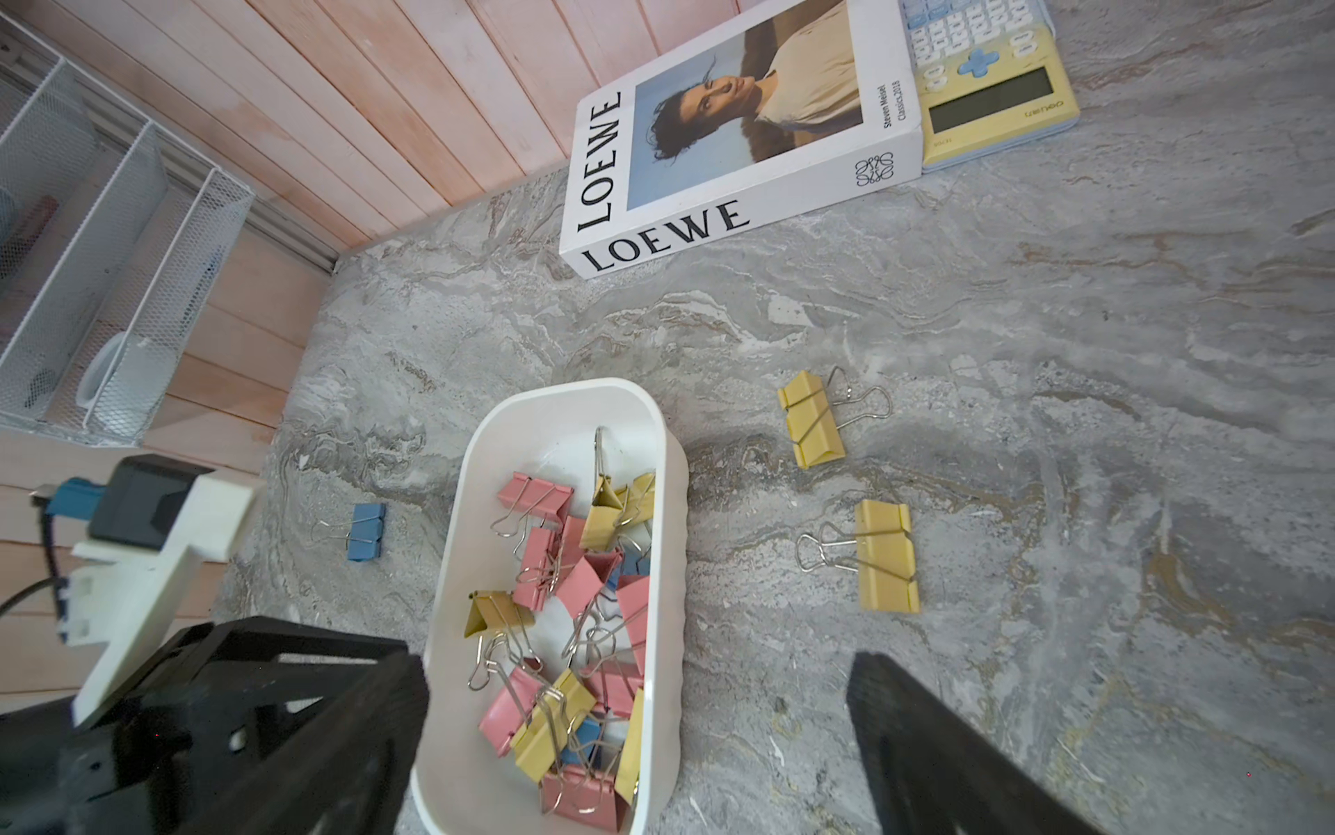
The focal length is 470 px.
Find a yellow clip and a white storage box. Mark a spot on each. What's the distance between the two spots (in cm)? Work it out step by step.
Yellow clip: pixel (494, 613), depth ≈ 31.4 cm
White storage box: pixel (475, 795), depth ≈ 28.6 cm
Difference across the image ≈ 9.3 cm
Depth difference = 31.4 − 28.6 = 2.8 cm
Total distance = √(difference across the image² + depth difference²) = √(9.3² + 2.8²) = 9.7 cm
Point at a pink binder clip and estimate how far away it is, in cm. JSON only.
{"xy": [633, 593], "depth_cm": 27.0}
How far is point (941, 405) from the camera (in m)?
0.262
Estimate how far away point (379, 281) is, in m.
0.638
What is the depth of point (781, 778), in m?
0.240
